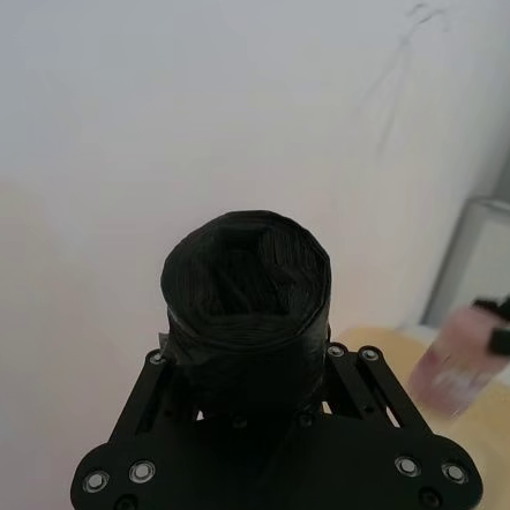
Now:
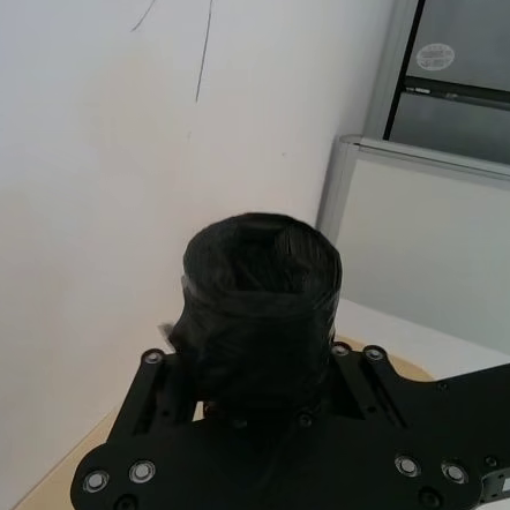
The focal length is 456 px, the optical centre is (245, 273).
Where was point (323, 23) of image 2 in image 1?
[470, 107]
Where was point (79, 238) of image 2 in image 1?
hidden
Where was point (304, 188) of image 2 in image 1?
[434, 240]
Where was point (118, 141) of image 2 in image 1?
[328, 190]
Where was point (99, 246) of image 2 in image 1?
hidden
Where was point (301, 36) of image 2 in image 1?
[452, 118]
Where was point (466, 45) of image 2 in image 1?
out of view
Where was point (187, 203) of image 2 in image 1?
[354, 238]
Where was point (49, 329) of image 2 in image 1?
hidden
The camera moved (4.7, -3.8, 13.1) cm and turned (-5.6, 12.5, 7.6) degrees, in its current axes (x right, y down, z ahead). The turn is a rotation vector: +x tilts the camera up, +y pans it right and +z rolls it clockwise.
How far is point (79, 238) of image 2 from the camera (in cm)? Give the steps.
In image 1: hidden, so can't triangulate
Depth by eye ≈ 25.9 cm
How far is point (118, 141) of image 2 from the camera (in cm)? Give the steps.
In image 1: (328, 190)
Lens distortion: small
Without the rotation = (328, 190) rotated by (5.6, -12.5, -7.6) degrees = (214, 141)
Disparity in x = 214 − 118 = 96 px
Pixels from centre = 214 − 245 = -31 px
Depth = (focal length × move right − pixels from centre × move ahead) / disparity = (456 × 4.7 − (-31) × 13.1) / 96 = (2143.2 − (-406.1)) / 96 = 2549.3 / 96 = 26.6 cm
